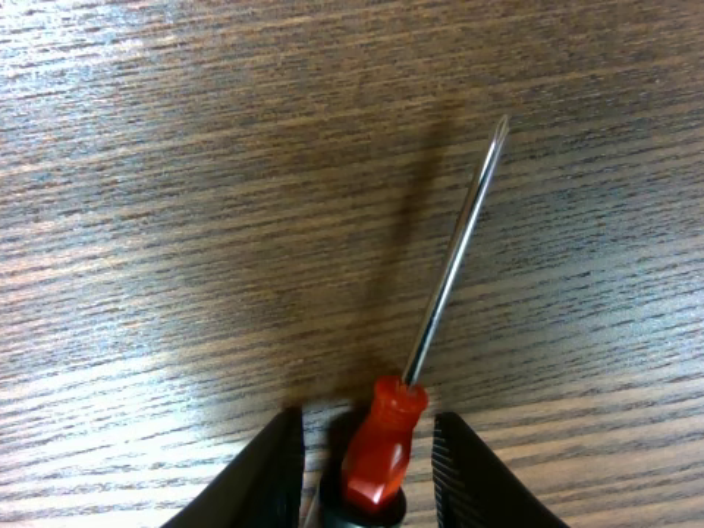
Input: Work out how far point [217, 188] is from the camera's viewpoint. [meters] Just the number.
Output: 0.081
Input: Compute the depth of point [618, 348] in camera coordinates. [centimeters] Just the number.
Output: 10.0
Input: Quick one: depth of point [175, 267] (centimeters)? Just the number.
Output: 8.4
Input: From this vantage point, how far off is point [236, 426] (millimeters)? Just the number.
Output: 97
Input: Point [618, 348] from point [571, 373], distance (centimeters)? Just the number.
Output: 1.1
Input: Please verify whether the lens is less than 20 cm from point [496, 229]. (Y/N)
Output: Y
